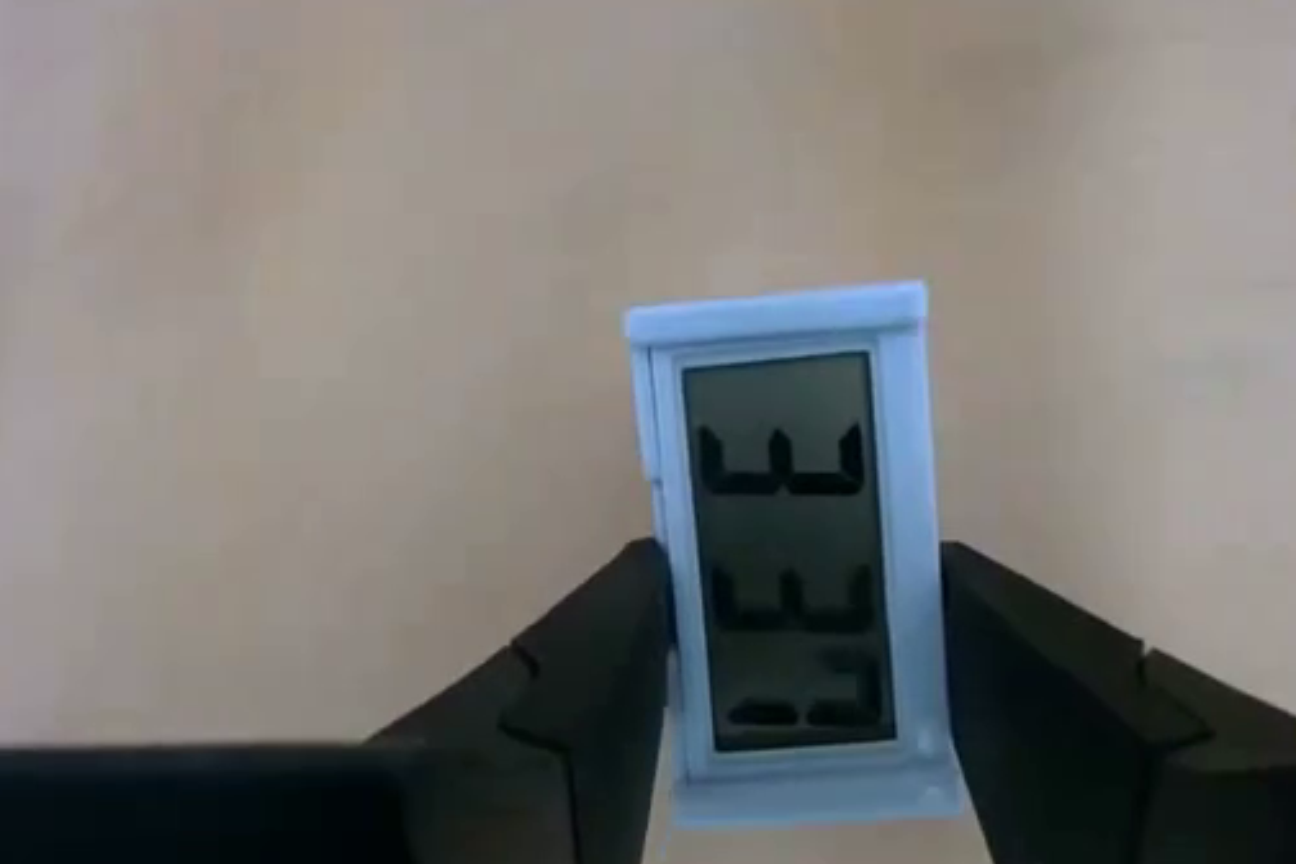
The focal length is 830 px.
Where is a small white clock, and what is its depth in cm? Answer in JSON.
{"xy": [777, 376], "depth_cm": 9.7}
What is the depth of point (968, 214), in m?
0.14
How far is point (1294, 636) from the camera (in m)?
0.13
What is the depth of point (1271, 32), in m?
0.15
